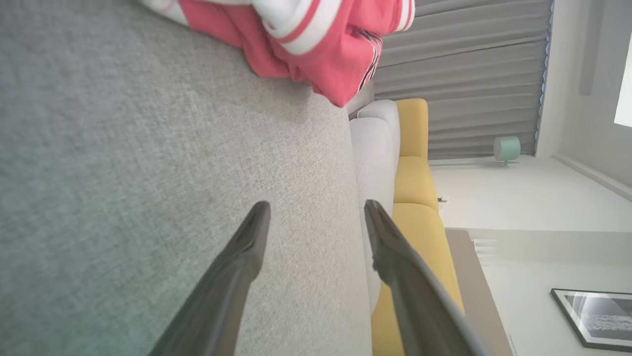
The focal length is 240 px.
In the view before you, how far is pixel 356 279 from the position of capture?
34.3 cm

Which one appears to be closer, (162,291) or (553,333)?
(162,291)

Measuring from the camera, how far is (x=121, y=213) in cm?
7.9

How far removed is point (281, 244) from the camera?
162 millimetres

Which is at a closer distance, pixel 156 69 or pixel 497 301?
pixel 156 69

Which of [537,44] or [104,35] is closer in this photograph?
[104,35]

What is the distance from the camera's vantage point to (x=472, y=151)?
338.4cm

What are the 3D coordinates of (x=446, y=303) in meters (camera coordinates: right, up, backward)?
(0.033, -0.029, -0.061)

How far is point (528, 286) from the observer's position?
1.60 m

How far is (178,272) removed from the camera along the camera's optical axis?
0.10 metres

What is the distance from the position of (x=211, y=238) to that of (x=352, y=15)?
0.13 m

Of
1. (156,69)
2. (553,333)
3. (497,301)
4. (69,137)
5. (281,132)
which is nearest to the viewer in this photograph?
(69,137)

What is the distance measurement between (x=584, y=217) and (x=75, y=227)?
2.73 meters

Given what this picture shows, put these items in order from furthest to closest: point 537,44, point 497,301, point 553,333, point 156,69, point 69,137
1. point 537,44
2. point 497,301
3. point 553,333
4. point 156,69
5. point 69,137

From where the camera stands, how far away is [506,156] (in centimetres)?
283.7

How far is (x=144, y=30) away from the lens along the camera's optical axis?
84 mm

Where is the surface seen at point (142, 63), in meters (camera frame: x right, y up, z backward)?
(-0.062, 0.045, -0.084)

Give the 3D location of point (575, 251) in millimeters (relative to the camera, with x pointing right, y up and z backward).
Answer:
(1905, -459, -1671)

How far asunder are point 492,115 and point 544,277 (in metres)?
2.31

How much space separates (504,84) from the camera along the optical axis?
296.4cm

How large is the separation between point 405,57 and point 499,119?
1501 millimetres

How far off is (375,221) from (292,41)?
0.08 meters

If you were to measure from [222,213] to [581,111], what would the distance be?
13.344ft
